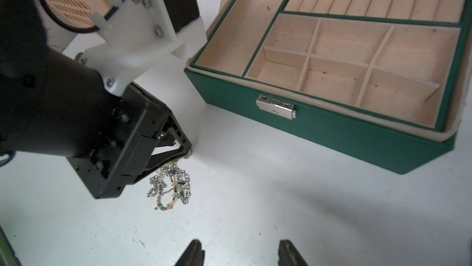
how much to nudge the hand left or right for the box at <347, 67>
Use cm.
Right: 9.4 cm.

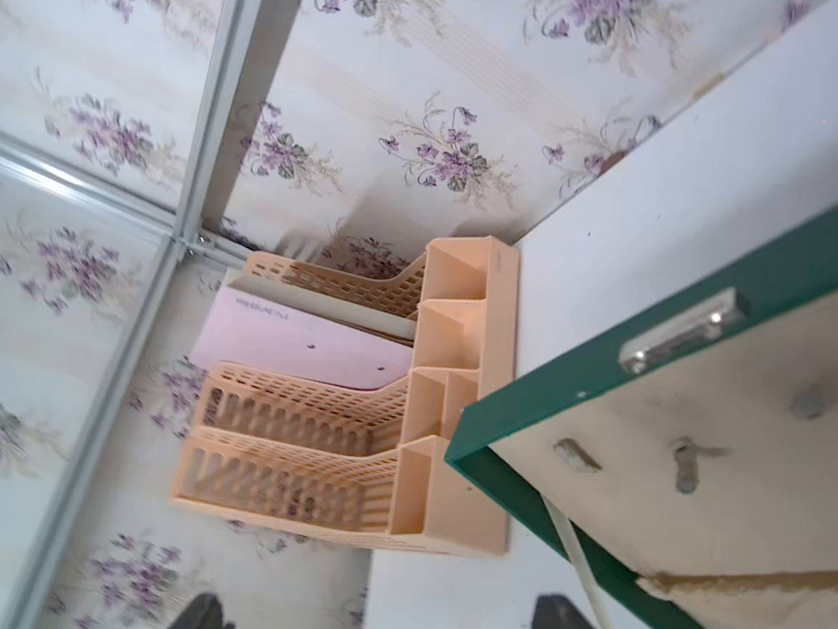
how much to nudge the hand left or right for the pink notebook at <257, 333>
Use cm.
Left: 12.5 cm.

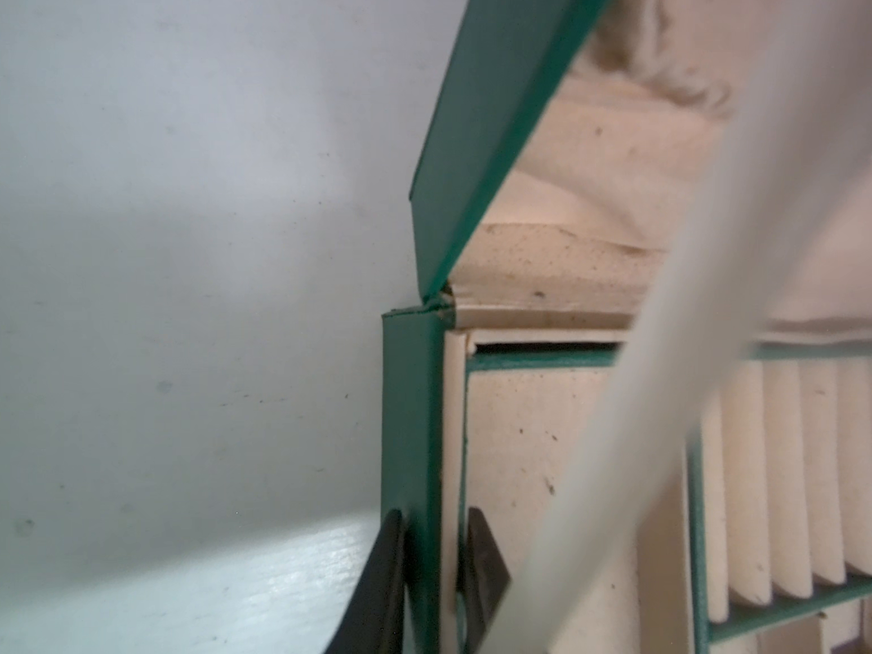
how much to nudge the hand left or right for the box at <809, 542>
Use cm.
Right: 13.3 cm.

